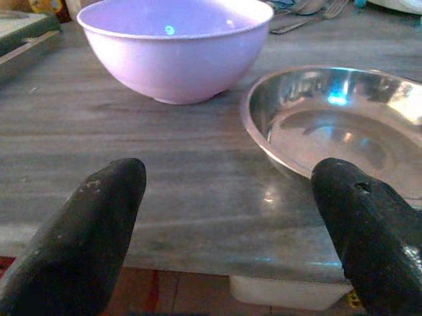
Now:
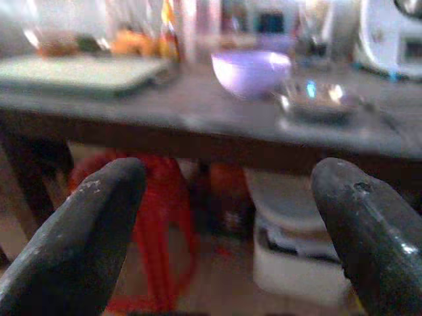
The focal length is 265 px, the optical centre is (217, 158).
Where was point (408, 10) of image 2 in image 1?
out of view
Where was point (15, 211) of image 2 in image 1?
out of view
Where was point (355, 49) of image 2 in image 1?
out of view
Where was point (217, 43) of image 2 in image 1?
out of view
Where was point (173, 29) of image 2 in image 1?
out of view
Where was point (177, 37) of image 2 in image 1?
out of view
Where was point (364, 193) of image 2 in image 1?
on the gripper
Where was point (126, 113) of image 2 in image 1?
out of view
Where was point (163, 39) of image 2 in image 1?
out of view
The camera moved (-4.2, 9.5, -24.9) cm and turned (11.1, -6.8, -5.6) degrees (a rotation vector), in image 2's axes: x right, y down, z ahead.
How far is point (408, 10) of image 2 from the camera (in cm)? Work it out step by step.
In image 1: out of view, so can't triangulate
Depth ~ 64.3 cm
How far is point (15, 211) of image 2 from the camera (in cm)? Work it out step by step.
In image 1: out of view, so can't triangulate
Depth ~ 63.2 cm
